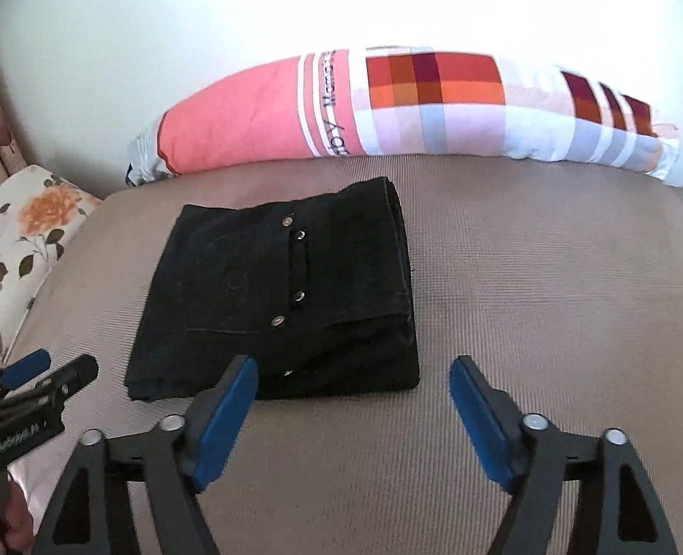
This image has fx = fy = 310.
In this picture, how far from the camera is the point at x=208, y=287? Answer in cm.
Roughly 27.6cm from the viewpoint.
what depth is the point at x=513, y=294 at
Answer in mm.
Estimated at 245mm.
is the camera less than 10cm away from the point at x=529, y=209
No
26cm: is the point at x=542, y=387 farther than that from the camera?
No
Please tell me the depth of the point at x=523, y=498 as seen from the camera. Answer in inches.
1.8in.
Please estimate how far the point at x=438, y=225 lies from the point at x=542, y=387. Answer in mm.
They're about 191mm apart.
